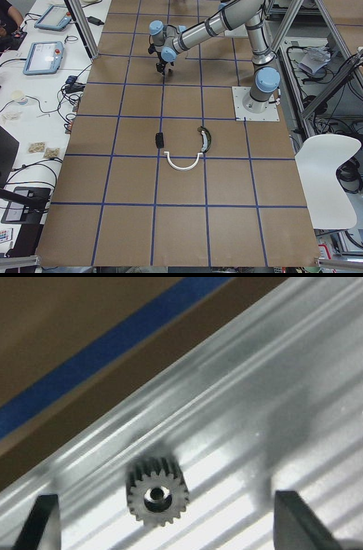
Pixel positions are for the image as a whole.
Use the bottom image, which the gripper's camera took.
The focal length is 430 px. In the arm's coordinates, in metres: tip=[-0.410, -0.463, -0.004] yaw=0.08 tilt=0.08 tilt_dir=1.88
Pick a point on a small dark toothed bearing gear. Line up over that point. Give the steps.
Small dark toothed bearing gear: pixel (155, 494)
Spot straight below the gripper: (164, 509)
Offset right in the picture ≈ -0.003 m
Offset up in the picture ≈ 0.007 m
Picture right, in the arm's axes = (cos(yaw), sin(yaw)) = (cos(0.08), sin(0.08)) = (0.997, 0.080)
Picture up, in the arm's axes = (-sin(yaw), cos(yaw)) = (-0.080, 0.997)
Move = offset right × picture right + offset up × picture up = -0.003 × (0.997, 0.080) + 0.007 × (-0.080, 0.997) = (-0.004, 0.007) m
Goal = tip + move = (-0.410, -0.463) + (-0.004, 0.007) = (-0.414, -0.456) m
Length of the move = √((-0.004)² + 0.007²) = 0.008 m
Lined up already (within 0.02 m)? 0.008 < 0.02, so yes
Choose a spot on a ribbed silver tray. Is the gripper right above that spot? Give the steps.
Ribbed silver tray: pixel (355, 409)
Spot straight below the gripper: (164, 509)
Offset right in the picture ≈ 0.068 m
Offset up in the picture ≈ 0.036 m
Picture right, in the arm's axes = (cos(yaw), sin(yaw)) = (cos(0.08), sin(0.08)) = (0.997, 0.080)
Picture up, in the arm's axes = (-sin(yaw), cos(yaw)) = (-0.080, 0.997)
Move = offset right × picture right + offset up × picture up = 0.068 × (0.997, 0.080) + 0.036 × (-0.080, 0.997) = (0.065, 0.041) m
Goal = tip + move = (-0.410, -0.463) + (0.065, 0.041) = (-0.345, -0.422) m
Length of the move = √(0.065² + 0.041²) = 0.077 m
Lined up (within 0.02 m)? 0.077 ≥ 0.02, so no
